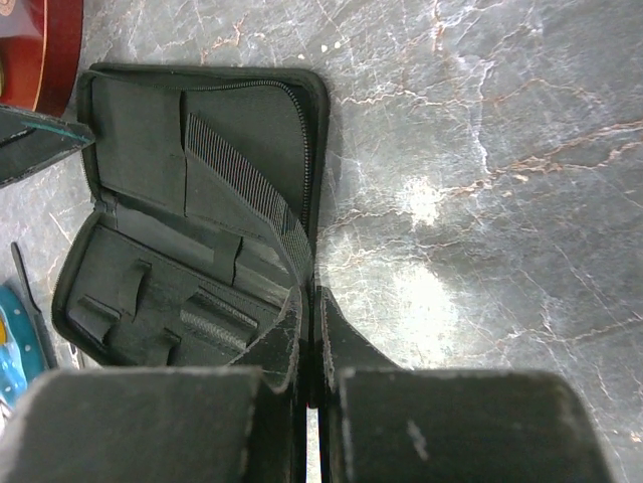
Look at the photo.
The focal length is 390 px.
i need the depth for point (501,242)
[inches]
5.9 inches
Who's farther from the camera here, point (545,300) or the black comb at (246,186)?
the black comb at (246,186)
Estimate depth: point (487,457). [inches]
1.2 inches
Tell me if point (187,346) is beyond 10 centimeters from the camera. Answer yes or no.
yes
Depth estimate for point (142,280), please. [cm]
27.2 centimeters
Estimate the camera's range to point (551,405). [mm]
32 millimeters
